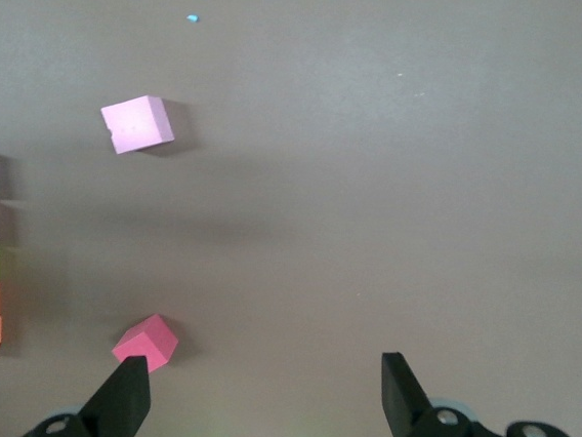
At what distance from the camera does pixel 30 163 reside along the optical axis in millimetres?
572

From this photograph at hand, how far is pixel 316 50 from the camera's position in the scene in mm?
530

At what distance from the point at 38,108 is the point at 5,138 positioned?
0.226ft

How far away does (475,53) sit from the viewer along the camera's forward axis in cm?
52.8

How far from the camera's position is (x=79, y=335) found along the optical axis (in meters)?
0.641

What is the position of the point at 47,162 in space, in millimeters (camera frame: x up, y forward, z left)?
(81, 572, 353)

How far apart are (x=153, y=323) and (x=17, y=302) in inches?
8.88

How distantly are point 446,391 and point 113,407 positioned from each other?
664 millimetres

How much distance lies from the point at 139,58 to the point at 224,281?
340 millimetres

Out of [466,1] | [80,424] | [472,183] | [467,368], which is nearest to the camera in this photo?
[80,424]

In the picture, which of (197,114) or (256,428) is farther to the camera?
(256,428)

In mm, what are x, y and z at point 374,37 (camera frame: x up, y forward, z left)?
(242, 525, -112)

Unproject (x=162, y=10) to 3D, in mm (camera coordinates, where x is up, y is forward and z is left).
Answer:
(275, 519, 170)

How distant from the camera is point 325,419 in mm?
674

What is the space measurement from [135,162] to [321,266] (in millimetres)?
312

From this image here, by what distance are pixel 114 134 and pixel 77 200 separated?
14.6 cm

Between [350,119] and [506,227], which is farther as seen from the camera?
[506,227]

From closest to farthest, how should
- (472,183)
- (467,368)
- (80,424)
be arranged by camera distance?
(80,424), (472,183), (467,368)

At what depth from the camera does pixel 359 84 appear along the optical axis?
54.0cm

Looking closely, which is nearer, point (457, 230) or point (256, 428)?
point (457, 230)

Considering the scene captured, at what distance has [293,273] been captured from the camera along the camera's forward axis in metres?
0.609

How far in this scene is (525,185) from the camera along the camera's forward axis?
57.1cm

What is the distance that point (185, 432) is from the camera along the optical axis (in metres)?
0.684
